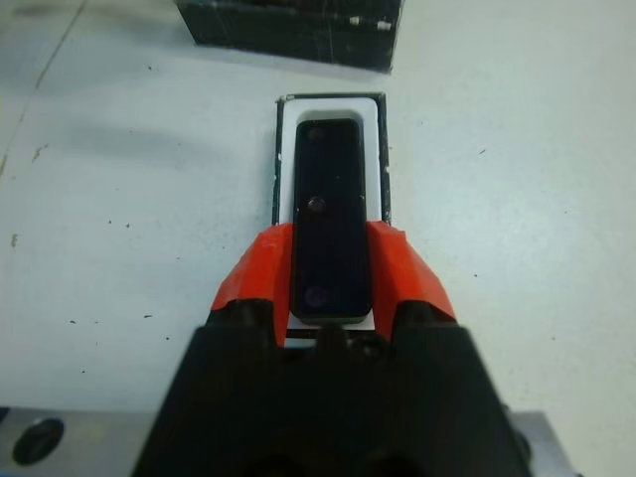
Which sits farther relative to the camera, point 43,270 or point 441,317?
point 43,270

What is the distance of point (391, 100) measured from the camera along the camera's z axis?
0.154 meters

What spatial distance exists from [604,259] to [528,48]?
0.115m

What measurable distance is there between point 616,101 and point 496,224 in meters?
0.093

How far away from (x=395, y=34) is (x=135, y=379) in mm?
196

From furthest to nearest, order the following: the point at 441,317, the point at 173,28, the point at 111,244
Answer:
1. the point at 173,28
2. the point at 111,244
3. the point at 441,317

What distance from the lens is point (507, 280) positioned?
131mm

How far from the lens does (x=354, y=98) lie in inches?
5.17

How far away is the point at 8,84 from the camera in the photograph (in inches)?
6.71

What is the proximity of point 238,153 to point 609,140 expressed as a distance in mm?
183

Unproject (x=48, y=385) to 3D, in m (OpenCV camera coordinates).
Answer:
(-0.127, 0.058, 0.132)

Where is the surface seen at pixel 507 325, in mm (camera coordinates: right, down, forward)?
(77, 29, 127)

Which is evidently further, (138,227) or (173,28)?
(173,28)

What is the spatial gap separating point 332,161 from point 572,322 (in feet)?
0.404

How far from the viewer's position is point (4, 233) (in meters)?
0.148

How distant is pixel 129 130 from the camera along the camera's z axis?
0.158 meters

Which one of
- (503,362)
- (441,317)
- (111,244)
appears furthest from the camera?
(111,244)

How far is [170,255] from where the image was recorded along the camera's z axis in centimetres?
14.2

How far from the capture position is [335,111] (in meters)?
0.131

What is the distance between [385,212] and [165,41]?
0.551 ft

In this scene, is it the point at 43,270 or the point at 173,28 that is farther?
the point at 173,28

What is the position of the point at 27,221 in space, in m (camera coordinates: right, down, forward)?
(-0.155, -0.019, 0.149)

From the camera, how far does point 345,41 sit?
147mm
